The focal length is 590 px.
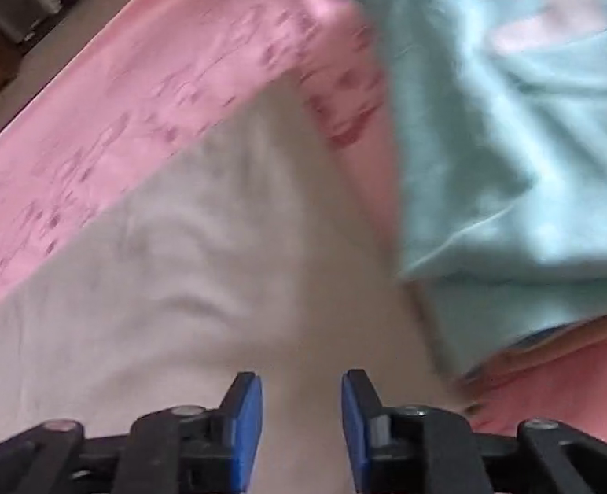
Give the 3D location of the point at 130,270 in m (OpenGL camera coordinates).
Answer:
(-0.092, -0.013, -0.302)

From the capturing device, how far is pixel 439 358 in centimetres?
18.6

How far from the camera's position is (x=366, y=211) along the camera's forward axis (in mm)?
237

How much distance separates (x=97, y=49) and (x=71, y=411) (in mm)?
389

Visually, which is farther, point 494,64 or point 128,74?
point 128,74

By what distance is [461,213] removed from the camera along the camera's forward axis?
17.0 cm

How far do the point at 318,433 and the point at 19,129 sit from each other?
1.658ft

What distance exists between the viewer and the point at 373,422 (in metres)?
0.099

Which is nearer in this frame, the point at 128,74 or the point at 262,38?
the point at 262,38

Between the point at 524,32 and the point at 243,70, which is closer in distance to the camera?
the point at 524,32

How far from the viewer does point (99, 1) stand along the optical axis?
1928mm

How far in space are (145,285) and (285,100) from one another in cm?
12.0

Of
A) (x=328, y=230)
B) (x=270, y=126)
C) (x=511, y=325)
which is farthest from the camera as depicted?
(x=270, y=126)

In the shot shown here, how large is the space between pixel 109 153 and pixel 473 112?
0.297 m

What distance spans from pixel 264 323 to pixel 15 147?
431mm

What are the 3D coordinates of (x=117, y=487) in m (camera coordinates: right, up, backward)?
(-0.024, -0.031, -0.069)

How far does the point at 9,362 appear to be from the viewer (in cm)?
33.5

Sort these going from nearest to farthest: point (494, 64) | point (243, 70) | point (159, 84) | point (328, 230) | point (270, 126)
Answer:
point (494, 64) → point (328, 230) → point (270, 126) → point (243, 70) → point (159, 84)

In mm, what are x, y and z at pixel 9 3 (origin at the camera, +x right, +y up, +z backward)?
(-1180, 978, -1996)

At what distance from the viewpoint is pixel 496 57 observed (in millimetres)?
188

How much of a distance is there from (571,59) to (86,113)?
406 mm

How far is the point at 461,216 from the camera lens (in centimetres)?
16.9

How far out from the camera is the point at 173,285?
0.276 metres
